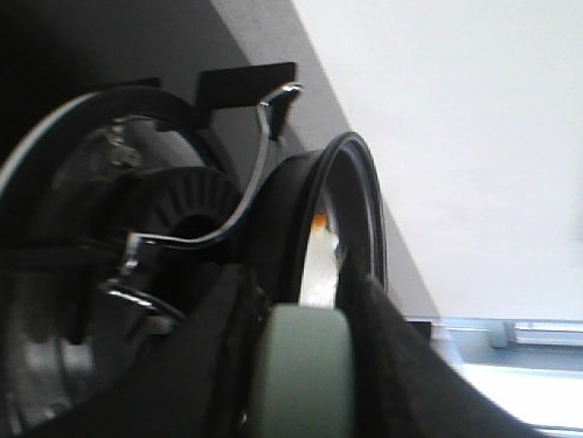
Which lies at a shorter distance from the camera: the spot at (185,383) or the spot at (23,345)? Answer: the spot at (185,383)
Is the spot at (373,83) nearer than 30 cm to the camera or not? Answer yes or no. Answer: no
Say whether the spot at (160,365) sits closer to the lens than the spot at (429,117) does. Answer yes or no. Answer: yes
I want to know how far the spot at (286,417) is from the camera. Answer in cm. Answer: 8.5 cm
What's the distance from my viewpoint to the spot at (476,6)? Answer in cm. Answer: 42.9 cm
Q: distance between the spot at (429,117) and the spot at (286,417)? Answer in cm. Answer: 52.8 cm
For the log: distance between the spot at (373,83) and the spot at (160,365)? Answer in cm. Answer: 49.2 cm
